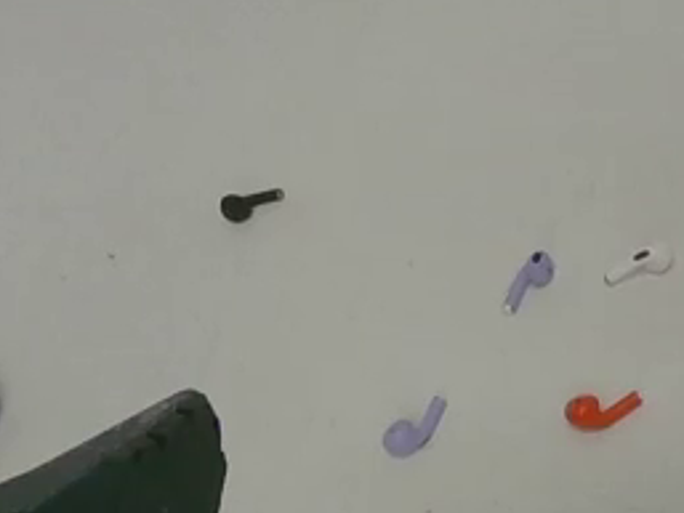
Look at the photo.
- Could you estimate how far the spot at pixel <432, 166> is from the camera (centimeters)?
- 54.5 cm
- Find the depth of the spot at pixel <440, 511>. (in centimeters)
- 42.6 cm
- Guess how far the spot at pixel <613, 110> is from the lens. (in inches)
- 20.8 in
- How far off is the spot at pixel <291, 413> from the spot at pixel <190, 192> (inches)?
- 6.5 in
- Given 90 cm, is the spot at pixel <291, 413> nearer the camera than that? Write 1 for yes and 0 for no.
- 1
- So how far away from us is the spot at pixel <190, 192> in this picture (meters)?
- 0.594 m
